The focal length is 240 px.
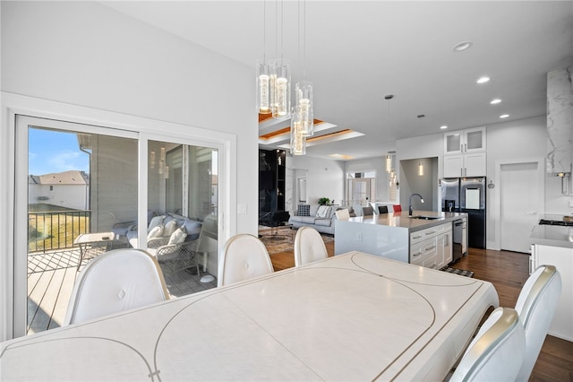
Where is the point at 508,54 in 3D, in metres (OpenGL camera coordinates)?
(2.45, 1.50, -2.62)

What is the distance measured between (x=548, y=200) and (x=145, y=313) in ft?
21.9

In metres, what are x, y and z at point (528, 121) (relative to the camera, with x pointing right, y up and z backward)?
(4.92, 1.41, -4.83)

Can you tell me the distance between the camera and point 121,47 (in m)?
2.03

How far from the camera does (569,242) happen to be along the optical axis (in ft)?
6.60

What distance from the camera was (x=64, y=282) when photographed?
1943 mm

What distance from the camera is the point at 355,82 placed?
3299 millimetres

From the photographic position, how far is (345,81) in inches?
129

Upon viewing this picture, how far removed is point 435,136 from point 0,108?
7291 mm

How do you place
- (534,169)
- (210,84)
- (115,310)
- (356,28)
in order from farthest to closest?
(534,169) → (210,84) → (356,28) → (115,310)

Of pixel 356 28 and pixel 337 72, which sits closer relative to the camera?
pixel 356 28

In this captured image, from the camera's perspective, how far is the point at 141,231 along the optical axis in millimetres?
2229

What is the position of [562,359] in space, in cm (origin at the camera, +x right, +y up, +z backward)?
(215, -131, -186)

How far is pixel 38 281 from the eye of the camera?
1.80 m

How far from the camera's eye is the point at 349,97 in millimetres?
3820

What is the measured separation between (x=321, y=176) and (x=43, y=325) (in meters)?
9.47

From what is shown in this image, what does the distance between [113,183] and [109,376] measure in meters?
1.85

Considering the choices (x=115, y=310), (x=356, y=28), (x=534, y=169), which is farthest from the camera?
(x=534, y=169)

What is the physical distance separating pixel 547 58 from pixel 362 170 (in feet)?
26.6

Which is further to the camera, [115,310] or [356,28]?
[356,28]

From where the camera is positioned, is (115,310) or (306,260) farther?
(306,260)

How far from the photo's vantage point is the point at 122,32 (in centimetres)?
204

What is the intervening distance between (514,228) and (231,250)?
20.4ft
